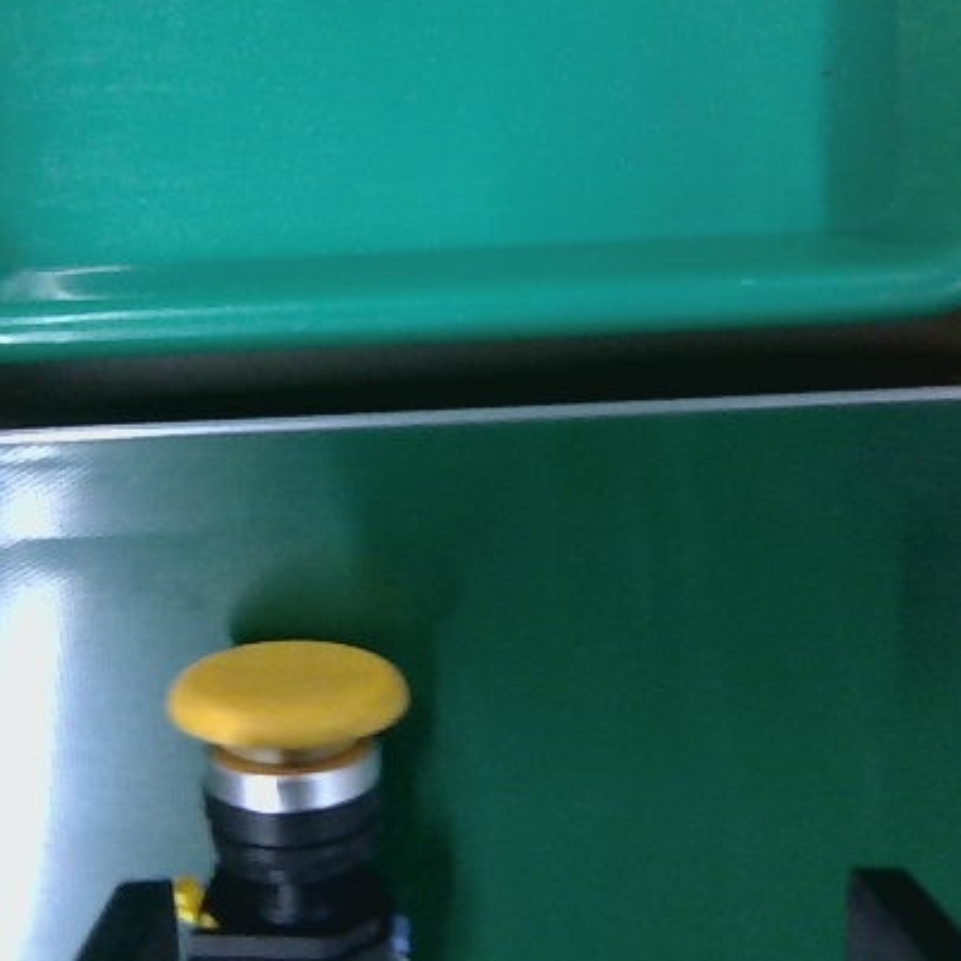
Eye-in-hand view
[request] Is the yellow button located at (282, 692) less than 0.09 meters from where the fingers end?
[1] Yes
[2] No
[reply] 1
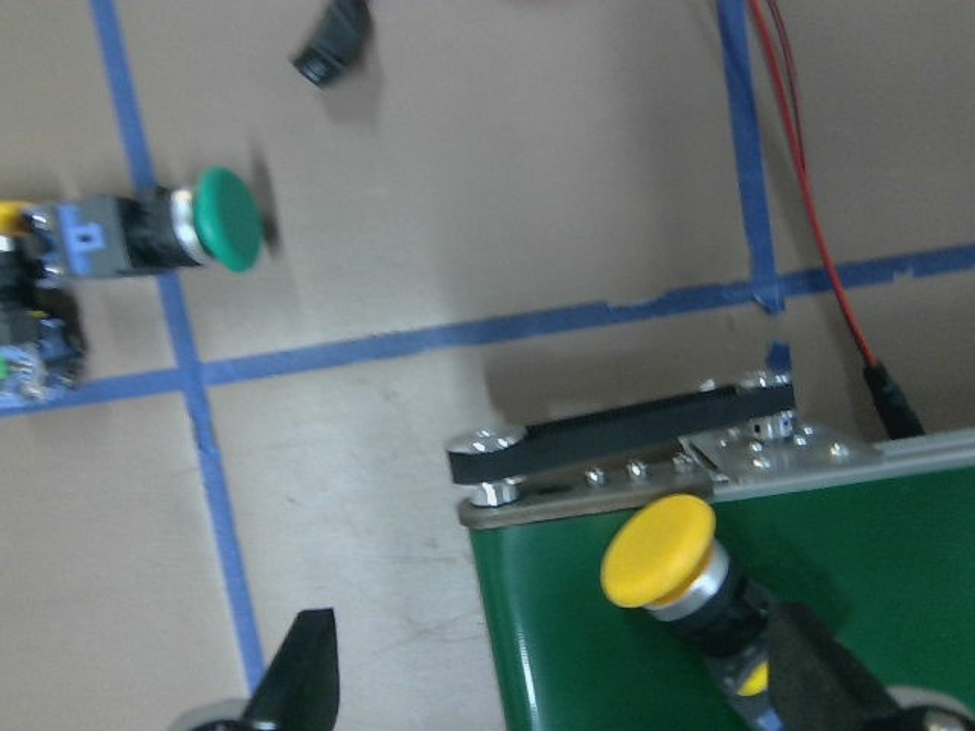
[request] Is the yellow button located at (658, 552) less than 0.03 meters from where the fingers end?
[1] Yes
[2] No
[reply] 2
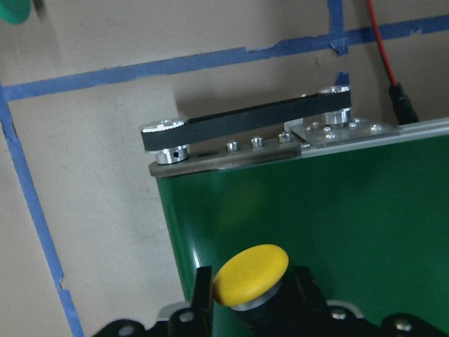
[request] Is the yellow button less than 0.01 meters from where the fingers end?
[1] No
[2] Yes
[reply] 1
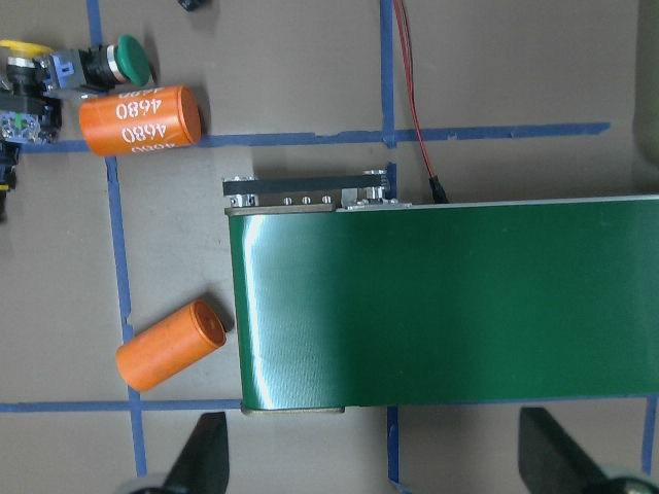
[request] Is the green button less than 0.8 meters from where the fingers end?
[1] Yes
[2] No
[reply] 1
